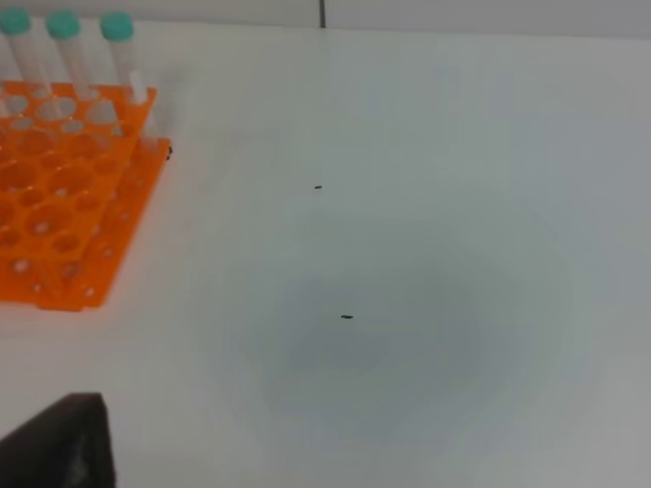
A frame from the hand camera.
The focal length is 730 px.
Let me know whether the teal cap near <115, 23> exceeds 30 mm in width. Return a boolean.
false

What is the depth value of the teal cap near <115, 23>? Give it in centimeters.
Estimated at 49.2 cm.

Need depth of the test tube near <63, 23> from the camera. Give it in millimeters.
Maybe 496 mm.

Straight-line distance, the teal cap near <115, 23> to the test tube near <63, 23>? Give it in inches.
Approximately 1.4 in.

